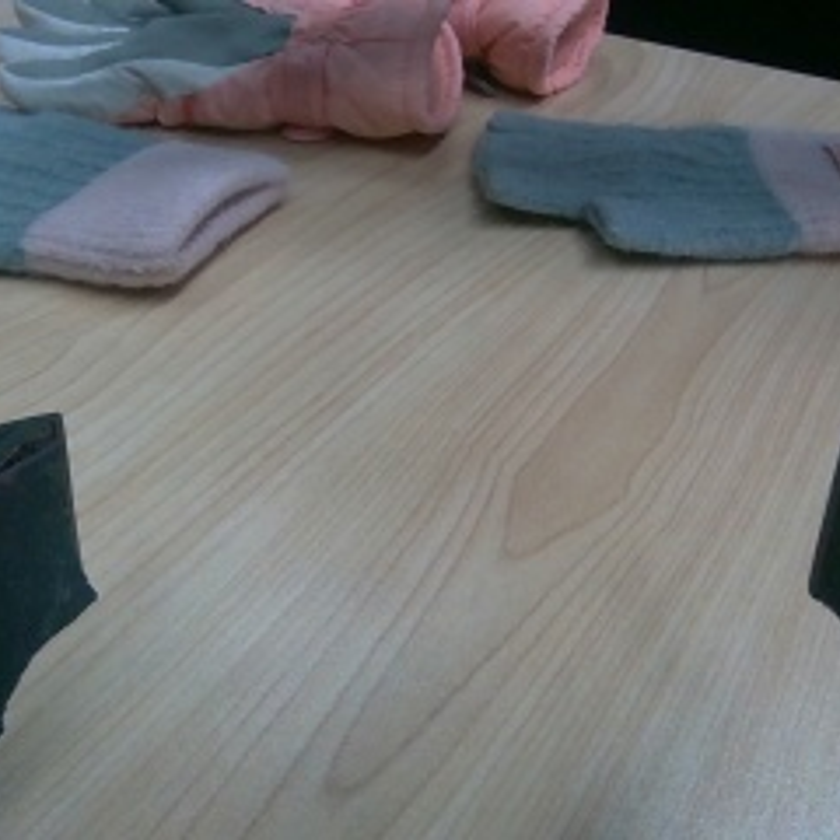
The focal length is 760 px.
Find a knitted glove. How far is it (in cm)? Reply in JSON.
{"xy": [355, 75], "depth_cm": 28.4}
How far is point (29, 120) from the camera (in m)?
0.30
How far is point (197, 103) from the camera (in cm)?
30.3
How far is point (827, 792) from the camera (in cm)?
12.3
